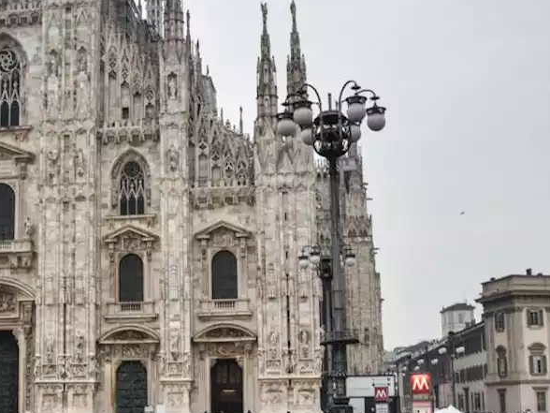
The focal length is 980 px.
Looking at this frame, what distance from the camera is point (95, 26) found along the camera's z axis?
152ft

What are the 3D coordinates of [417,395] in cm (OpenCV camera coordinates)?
(376, 502, 2638)

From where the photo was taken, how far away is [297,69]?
143 ft

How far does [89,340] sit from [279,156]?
11.9 metres

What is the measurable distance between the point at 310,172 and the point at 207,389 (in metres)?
10.7

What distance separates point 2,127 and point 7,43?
434 centimetres

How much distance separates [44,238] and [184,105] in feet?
29.3

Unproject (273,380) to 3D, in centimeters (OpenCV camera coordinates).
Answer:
(-6, 754, 4238)

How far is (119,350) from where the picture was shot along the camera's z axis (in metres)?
44.3

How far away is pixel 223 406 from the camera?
144 feet

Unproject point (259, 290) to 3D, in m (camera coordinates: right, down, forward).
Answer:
(-0.69, 3.72, 43.37)

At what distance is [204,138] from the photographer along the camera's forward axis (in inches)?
1803

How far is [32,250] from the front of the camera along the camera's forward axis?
44.8 metres

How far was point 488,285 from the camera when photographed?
7924cm

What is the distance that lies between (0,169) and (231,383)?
15111 mm

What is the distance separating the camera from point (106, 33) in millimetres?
47364

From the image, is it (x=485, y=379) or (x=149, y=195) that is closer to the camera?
(x=149, y=195)

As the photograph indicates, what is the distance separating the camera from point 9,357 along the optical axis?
45259 millimetres

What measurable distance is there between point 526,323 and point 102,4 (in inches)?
1677

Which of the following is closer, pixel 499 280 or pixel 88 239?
pixel 88 239

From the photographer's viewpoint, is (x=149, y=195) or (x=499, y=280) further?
(x=499, y=280)
